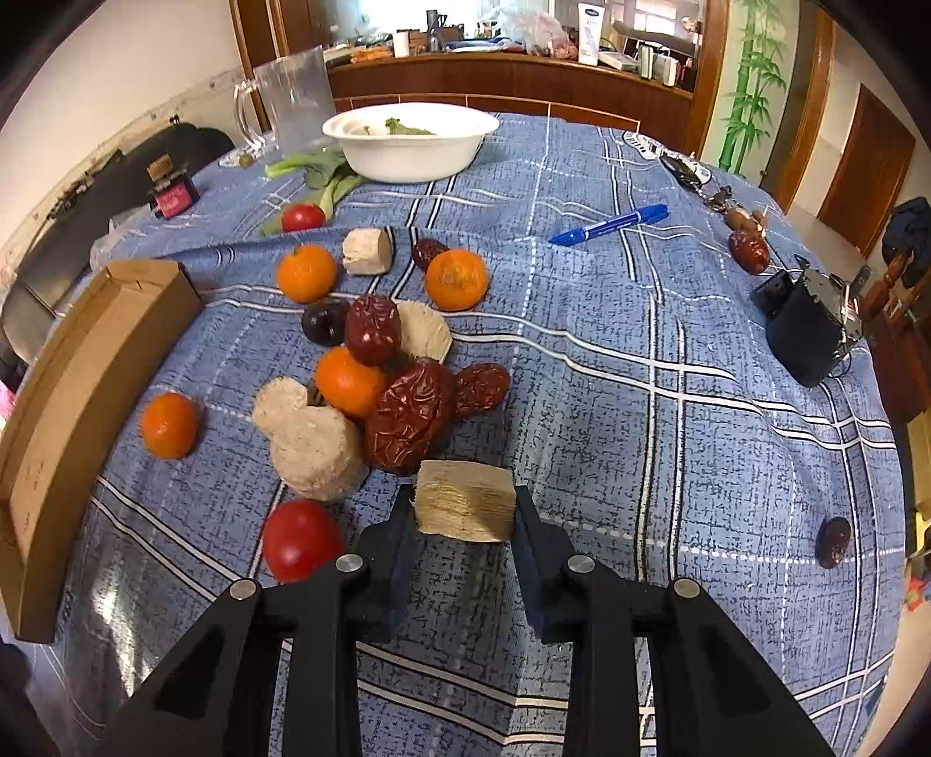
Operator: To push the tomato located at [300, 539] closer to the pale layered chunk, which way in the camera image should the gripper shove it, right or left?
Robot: right
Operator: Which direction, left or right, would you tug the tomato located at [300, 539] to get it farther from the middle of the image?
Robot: left
